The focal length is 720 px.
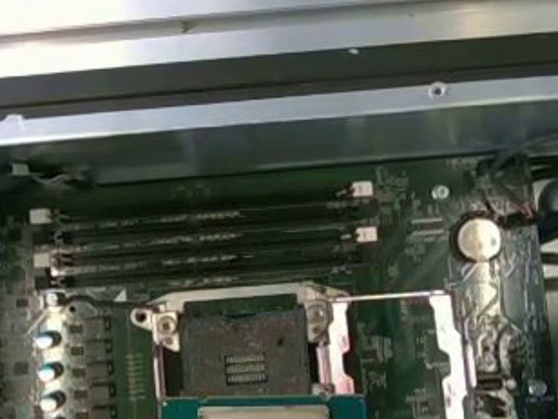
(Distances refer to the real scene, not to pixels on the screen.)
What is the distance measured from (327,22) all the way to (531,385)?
204 mm

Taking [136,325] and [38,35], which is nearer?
[136,325]

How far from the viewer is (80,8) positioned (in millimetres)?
371

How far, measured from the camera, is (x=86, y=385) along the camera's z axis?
1.075 feet

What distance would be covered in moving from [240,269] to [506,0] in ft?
0.647

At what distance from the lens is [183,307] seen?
333 mm

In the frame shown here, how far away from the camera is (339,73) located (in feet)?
0.645

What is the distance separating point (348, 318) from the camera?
338 mm

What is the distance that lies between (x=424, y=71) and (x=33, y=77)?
0.348 feet

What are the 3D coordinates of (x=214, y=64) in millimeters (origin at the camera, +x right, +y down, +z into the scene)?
(-18, -39, 195)

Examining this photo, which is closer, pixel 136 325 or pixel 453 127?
pixel 453 127

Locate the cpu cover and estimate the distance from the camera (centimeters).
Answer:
(404,361), 33.9 centimeters

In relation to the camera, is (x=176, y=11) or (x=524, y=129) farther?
(x=176, y=11)

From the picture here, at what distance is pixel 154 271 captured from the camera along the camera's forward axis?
0.335 metres

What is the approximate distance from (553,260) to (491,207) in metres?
0.043

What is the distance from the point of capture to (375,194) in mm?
346

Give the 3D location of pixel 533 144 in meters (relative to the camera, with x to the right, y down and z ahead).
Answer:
(0.110, -0.028, 0.324)

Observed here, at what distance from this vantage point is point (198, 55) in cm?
37.1
